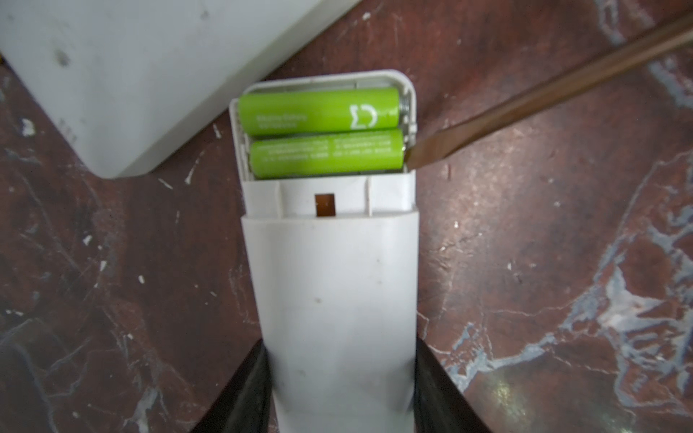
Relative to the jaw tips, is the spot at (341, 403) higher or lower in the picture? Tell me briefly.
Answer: In the picture, the spot at (341, 403) appears lower than the jaw tips.
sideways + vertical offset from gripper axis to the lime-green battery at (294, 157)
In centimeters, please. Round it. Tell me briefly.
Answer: Approximately 1 cm left and 7 cm up.
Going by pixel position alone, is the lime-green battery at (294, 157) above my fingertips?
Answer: Yes.
